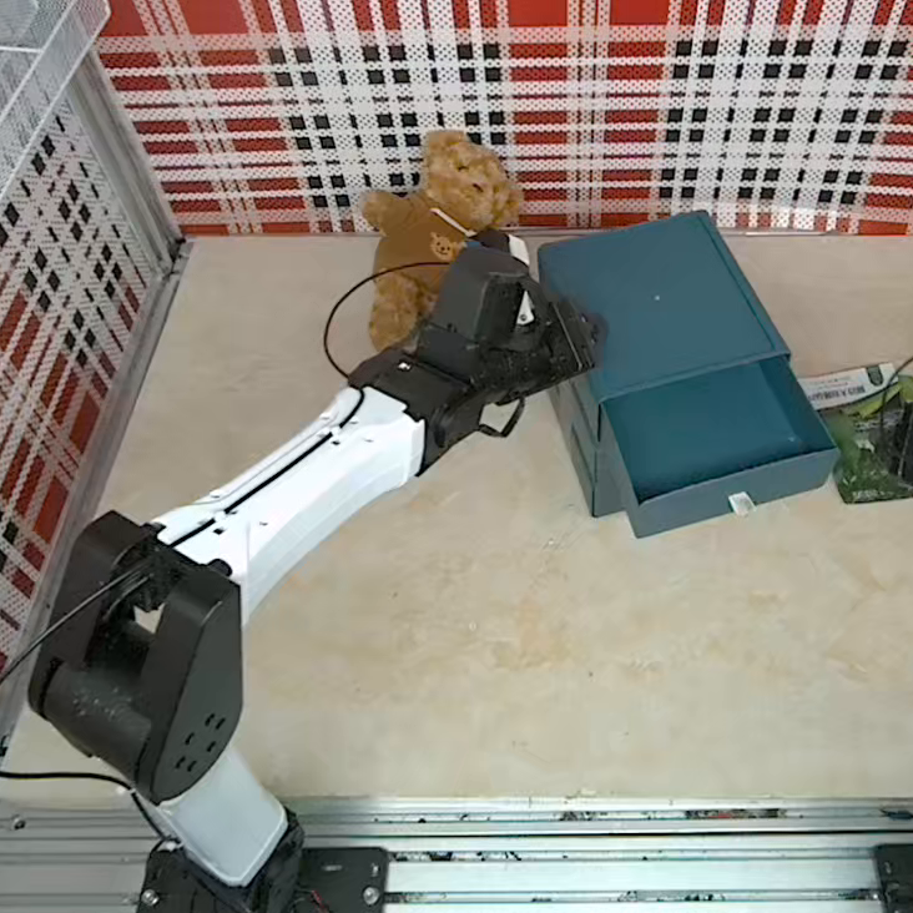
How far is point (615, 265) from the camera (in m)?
0.914
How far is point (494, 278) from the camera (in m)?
0.660
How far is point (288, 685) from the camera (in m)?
0.867
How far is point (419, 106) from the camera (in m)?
1.133
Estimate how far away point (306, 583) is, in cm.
93.0
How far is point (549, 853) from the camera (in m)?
0.782
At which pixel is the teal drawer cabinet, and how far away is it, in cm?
(694, 396), 81.1 cm
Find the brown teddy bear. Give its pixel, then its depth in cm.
(465, 188), 111.7 cm
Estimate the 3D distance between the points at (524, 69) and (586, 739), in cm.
73.7
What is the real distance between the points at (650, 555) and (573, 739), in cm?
19.7
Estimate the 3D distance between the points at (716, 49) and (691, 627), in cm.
65.2
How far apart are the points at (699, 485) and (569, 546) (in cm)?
25.1
